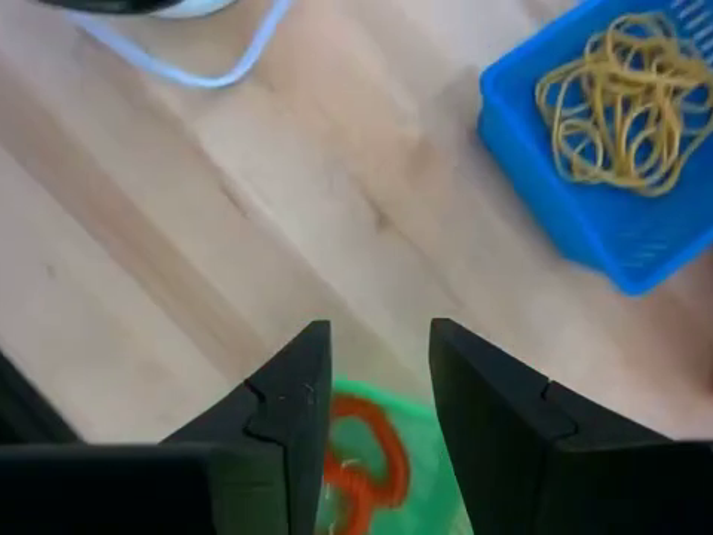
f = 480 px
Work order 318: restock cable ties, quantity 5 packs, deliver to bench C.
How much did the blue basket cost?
I can't tell the blue basket's price from a photo.
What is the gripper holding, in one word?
Nothing
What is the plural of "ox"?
Oxen
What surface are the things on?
A light wooden tabletop
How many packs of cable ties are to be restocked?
The work order asks for 5 packs of cable ties.
Quick one: how much further out is the point at 510,192 than the point at 522,436?
The point at 510,192 is farther by 7.6 inches.
Need depth of the green tray at 415,461 from the camera.
Close to 9.8 inches.
